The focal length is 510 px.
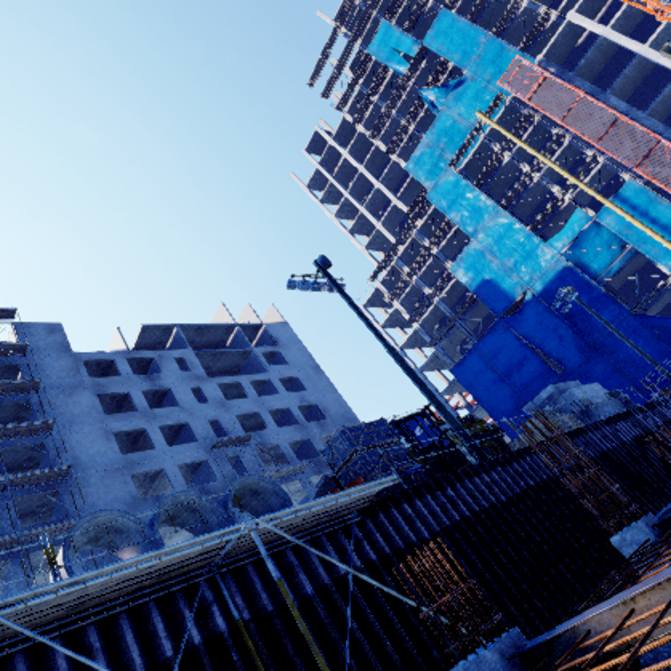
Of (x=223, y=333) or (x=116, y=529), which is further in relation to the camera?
(x=223, y=333)

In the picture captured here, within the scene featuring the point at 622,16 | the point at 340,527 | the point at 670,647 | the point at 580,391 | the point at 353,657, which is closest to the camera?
the point at 353,657

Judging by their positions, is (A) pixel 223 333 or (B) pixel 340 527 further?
(A) pixel 223 333

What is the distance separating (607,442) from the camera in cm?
2301

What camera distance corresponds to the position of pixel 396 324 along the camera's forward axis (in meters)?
70.1

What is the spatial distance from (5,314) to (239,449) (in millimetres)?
22710

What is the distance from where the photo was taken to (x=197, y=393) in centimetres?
4896

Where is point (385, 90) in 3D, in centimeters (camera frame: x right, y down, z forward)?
(610, -3284, 7314)

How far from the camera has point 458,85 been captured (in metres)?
63.2

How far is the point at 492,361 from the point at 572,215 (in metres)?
15.4

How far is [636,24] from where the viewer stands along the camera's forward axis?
175 ft

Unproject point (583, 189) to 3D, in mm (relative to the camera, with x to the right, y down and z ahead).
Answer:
(22966, -13525, 53217)

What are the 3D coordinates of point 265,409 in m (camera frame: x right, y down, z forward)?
(-7.17, 7.41, 49.77)

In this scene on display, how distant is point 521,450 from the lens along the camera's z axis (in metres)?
18.3

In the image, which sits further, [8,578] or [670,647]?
[8,578]

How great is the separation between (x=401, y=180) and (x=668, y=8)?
39.1 m

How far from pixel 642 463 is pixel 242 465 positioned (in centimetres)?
2934

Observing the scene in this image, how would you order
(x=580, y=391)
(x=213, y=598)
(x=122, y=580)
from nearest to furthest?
(x=122, y=580)
(x=213, y=598)
(x=580, y=391)

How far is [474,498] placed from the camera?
1484 cm

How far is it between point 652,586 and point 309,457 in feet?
157

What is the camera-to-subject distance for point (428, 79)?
70.8 meters

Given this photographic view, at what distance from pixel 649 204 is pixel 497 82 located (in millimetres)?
18809

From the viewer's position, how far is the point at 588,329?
165 feet
